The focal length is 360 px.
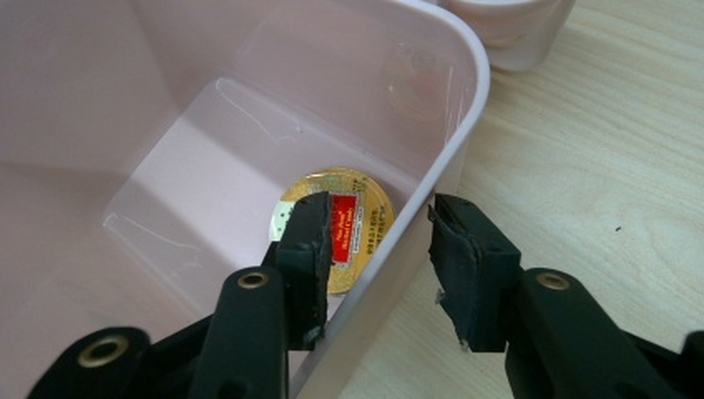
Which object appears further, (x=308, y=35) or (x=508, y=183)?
(x=508, y=183)

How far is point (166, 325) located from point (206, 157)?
113 mm

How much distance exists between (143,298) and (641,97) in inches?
12.79

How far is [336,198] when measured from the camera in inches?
7.81

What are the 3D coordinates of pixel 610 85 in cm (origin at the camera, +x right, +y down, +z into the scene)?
(15.3, -6.7, 21.1)

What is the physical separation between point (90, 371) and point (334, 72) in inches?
6.70

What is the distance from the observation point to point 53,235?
0.237 metres

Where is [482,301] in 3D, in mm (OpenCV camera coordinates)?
(26, 21, 73)

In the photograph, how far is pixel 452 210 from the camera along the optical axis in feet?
0.294

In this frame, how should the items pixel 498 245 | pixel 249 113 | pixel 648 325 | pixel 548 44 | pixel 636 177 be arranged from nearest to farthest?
pixel 498 245 < pixel 648 325 < pixel 636 177 < pixel 548 44 < pixel 249 113

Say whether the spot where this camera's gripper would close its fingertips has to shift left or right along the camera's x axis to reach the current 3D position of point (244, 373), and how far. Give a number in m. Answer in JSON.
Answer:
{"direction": "left", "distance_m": 0.024}

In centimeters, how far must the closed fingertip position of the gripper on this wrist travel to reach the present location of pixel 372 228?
7.6

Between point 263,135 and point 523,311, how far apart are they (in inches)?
8.56

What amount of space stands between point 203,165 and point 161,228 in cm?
5.1

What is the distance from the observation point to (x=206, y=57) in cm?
25.6

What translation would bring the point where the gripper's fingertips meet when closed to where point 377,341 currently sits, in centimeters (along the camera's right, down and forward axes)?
(0.5, 7.1, 8.3)

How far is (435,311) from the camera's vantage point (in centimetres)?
19.4

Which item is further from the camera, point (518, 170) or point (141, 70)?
point (141, 70)

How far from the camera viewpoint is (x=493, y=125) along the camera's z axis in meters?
0.219

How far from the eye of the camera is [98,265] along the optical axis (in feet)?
0.801

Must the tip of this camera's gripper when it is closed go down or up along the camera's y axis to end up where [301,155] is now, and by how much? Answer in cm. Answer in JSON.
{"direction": "up", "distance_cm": 3.5}

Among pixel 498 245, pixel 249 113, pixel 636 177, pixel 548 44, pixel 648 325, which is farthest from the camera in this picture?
pixel 249 113

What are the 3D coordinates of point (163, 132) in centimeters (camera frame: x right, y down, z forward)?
(-14.0, -5.0, 26.7)

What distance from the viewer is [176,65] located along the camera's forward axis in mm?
250

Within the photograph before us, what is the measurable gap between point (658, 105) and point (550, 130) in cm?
5.8

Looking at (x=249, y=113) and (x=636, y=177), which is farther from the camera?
(x=249, y=113)

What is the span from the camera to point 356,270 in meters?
0.183
